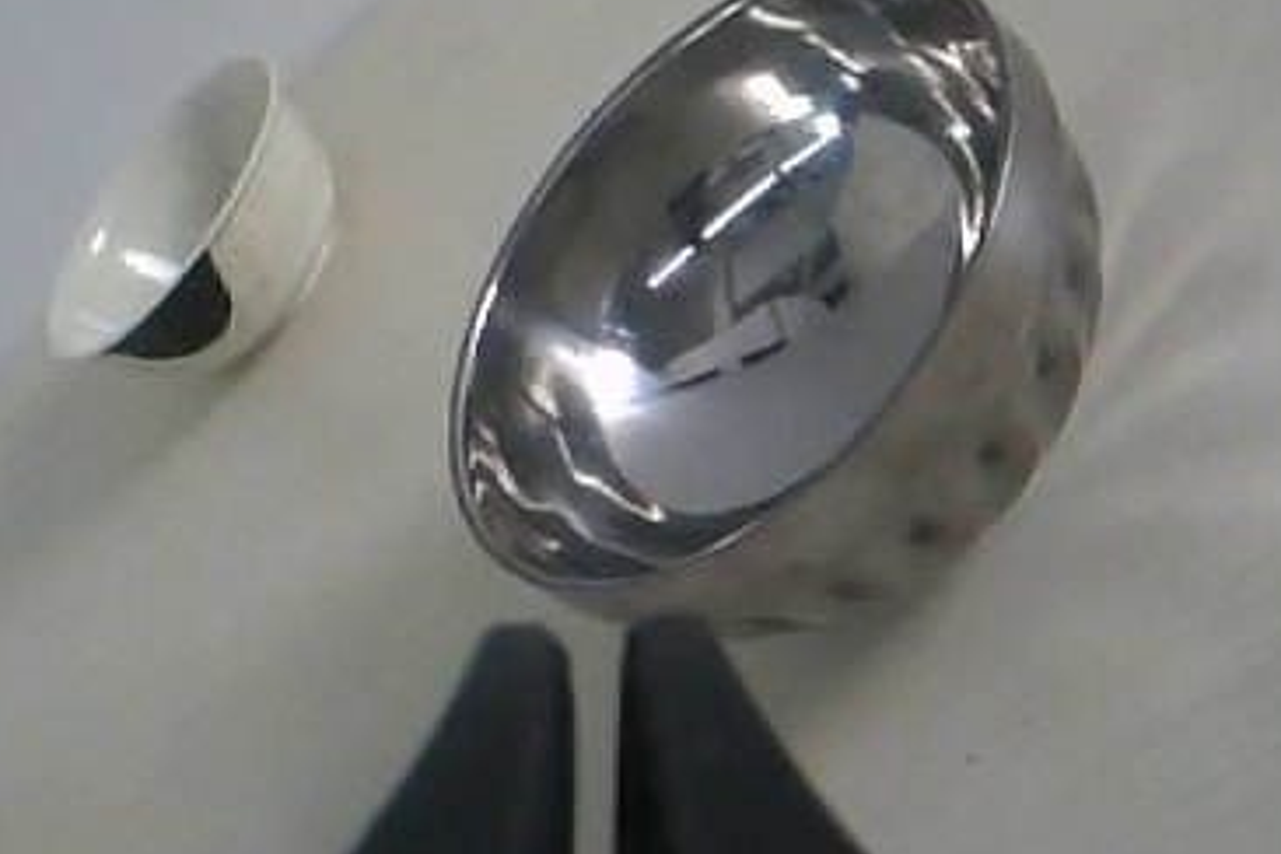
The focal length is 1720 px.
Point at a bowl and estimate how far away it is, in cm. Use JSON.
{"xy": [778, 348], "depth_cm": 33.8}
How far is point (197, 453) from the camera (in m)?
0.599
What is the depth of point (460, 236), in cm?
54.8
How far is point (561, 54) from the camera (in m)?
0.567
